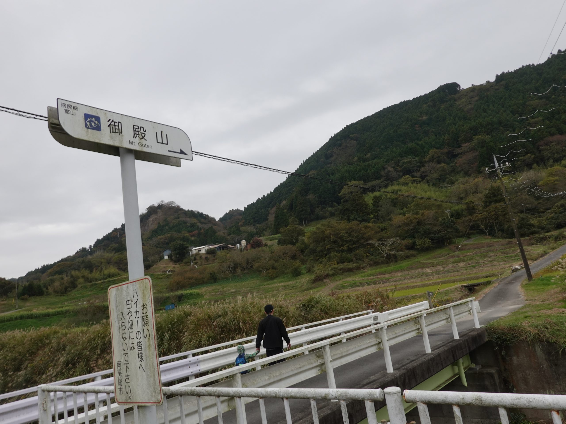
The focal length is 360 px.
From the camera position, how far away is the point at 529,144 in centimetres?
7656

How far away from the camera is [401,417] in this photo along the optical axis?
6.63 feet

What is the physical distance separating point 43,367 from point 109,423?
296 inches

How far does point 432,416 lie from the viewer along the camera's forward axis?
7.95 metres

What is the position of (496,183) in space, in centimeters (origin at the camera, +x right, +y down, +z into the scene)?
(3751, -506, 6391)

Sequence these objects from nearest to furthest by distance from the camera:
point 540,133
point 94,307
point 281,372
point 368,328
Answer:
1. point 281,372
2. point 368,328
3. point 94,307
4. point 540,133

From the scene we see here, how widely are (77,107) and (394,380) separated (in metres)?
5.56

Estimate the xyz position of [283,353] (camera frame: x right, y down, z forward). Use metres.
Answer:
(0.01, 1.68, 4.32)

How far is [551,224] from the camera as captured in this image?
51.8 metres

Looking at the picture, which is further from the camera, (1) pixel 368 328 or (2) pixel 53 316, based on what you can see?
(2) pixel 53 316

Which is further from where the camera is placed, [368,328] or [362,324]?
[362,324]

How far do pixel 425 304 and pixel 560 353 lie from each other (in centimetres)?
386

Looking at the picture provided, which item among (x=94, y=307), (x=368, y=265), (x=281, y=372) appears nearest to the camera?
(x=281, y=372)

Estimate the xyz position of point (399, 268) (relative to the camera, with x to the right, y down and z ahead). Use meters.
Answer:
(15.26, 7.39, 47.62)

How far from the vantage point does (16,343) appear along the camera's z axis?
10039mm

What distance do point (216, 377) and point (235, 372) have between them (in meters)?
0.33

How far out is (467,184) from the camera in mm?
73250

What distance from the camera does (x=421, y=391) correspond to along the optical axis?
76.4 inches

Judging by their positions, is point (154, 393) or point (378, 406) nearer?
point (154, 393)

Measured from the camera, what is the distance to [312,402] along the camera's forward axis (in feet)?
8.20

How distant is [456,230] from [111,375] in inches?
2328

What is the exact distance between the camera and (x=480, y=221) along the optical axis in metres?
59.1

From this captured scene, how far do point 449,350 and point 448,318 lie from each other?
55.0 inches
